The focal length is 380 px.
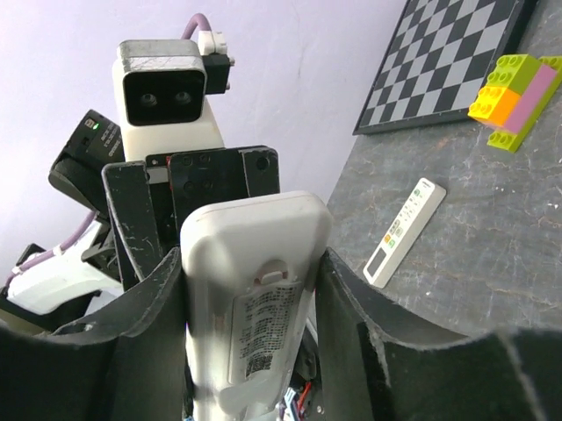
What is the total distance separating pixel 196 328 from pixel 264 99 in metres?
0.688

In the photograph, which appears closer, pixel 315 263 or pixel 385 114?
pixel 315 263

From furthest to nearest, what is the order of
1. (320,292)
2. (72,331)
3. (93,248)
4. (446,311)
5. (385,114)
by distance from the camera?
(385,114) → (446,311) → (93,248) → (320,292) → (72,331)

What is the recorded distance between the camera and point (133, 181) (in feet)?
0.609

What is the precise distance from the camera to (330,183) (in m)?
0.814

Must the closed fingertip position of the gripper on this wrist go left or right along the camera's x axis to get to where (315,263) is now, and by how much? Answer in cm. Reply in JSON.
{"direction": "right", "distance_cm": 2.2}

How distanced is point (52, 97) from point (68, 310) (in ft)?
1.412

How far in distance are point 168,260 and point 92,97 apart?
2.288 ft

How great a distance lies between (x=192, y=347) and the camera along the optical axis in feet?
0.455

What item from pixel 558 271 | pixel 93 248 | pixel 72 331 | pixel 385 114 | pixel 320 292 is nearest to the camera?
pixel 72 331

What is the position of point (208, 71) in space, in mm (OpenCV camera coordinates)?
(-38, -73, 198)

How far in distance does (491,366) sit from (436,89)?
54.4 cm

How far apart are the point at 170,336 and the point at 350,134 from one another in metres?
0.764

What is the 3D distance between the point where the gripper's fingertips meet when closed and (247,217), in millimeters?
40

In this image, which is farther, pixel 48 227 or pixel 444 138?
pixel 48 227

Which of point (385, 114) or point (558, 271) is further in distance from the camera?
point (385, 114)

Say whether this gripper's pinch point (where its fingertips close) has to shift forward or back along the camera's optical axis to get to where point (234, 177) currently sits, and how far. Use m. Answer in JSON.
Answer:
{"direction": "forward", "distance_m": 0.066}

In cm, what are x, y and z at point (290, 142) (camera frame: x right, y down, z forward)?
(1.8, -14.2, 79.5)

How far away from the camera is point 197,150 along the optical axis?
0.707 ft

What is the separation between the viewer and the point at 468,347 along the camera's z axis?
0.044 meters

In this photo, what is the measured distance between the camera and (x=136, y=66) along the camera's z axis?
0.178 metres

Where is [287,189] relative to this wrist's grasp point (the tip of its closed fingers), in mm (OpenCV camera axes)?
(23, -63, 668)

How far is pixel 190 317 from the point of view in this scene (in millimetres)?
122

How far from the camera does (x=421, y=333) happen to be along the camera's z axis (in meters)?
0.070

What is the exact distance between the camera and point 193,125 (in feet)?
0.728

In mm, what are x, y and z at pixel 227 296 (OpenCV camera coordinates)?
(-17, 27, 121)
